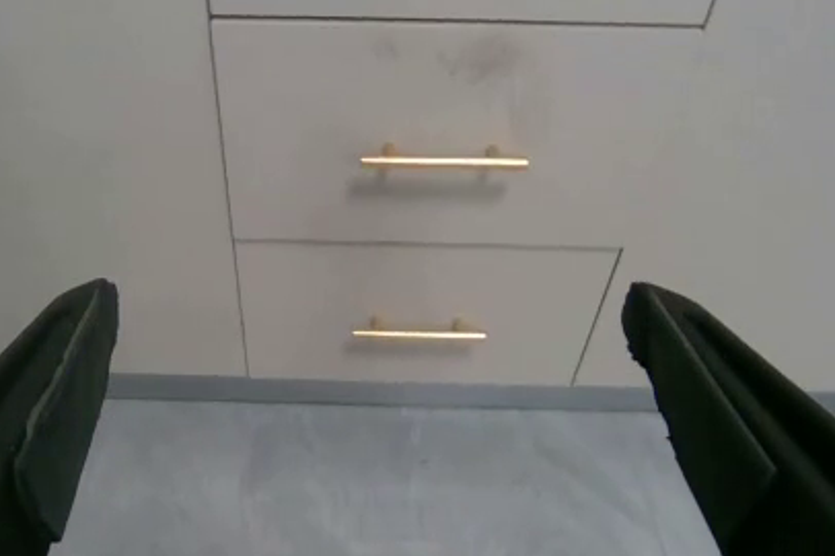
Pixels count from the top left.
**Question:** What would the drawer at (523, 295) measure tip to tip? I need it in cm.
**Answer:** 38.7 centimetres

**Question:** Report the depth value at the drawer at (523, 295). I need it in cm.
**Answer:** 71.8 centimetres

